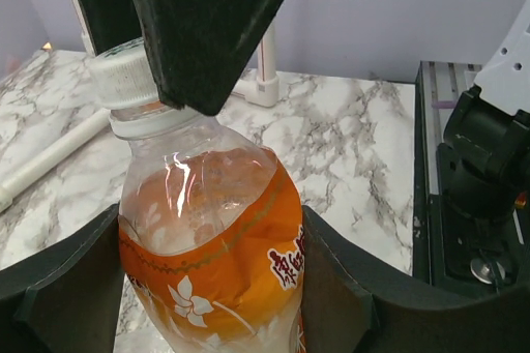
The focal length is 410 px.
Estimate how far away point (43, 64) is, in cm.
79.4
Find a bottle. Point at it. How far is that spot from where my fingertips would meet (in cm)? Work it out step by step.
Where the fingertips would meet: at (211, 215), depth ≈ 14.9 cm
Bottle: at (211, 241), depth ≈ 10.5 cm
Ahead = object depth - fingertip depth = 10.5 - 14.9 = -4.4 cm
Right of the fingertips ≈ 0.2 cm
Down from the fingertips ≈ 0.1 cm
Total distance = √(ahead² + right² + down²) = √((-4.4)² + 0.2² + 0.1²) = 4.4 cm
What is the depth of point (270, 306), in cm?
10.9
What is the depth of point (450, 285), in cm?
39.0
